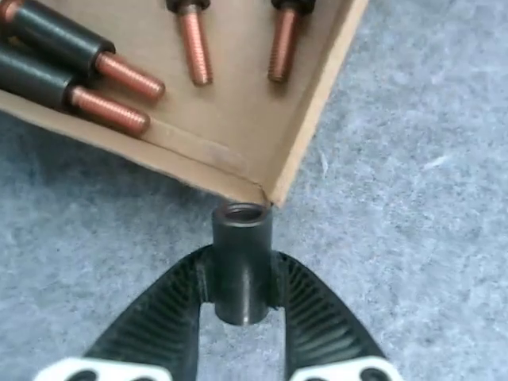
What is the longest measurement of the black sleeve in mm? roughly 39 millimetres
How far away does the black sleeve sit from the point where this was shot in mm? roughly 105 millimetres
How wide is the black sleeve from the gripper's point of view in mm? roughly 18 millimetres
